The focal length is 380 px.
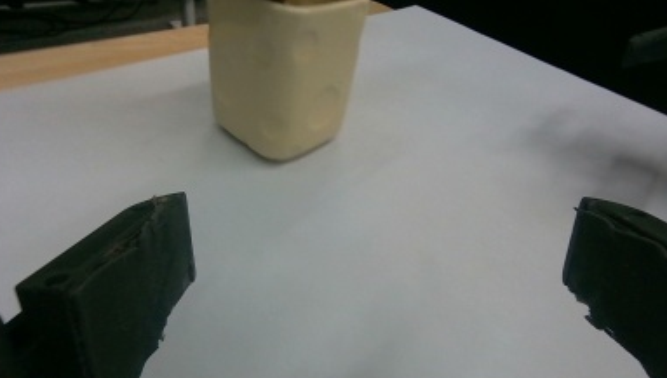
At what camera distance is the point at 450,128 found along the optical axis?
360mm

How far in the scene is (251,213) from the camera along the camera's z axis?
0.24m

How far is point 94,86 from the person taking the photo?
1.017 feet

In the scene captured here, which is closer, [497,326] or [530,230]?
[497,326]

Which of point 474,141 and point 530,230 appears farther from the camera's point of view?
point 474,141

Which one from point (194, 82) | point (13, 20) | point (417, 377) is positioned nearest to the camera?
point (417, 377)

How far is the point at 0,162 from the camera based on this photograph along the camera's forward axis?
9.13 inches

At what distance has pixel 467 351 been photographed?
19.3cm

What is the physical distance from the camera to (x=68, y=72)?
35.3cm

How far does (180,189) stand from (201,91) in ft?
0.41

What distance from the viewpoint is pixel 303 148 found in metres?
0.28

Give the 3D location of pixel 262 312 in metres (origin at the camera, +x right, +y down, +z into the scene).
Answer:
(-0.036, 0.062, 0.190)

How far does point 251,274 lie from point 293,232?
3.9cm

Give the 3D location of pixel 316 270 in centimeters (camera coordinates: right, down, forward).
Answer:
(-1.0, 4.6, 21.4)

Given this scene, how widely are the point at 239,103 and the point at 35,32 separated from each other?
185.1cm

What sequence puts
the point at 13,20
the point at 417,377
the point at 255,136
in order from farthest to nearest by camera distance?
1. the point at 13,20
2. the point at 255,136
3. the point at 417,377

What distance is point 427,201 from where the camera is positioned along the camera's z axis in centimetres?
27.6

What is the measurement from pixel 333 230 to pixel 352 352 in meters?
0.08

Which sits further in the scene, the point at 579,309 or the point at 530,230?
the point at 530,230

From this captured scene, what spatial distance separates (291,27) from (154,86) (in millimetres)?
174

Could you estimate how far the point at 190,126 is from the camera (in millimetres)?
292

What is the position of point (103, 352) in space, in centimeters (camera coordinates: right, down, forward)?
(-3.6, 2.6, 5.9)

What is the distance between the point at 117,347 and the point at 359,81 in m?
0.37
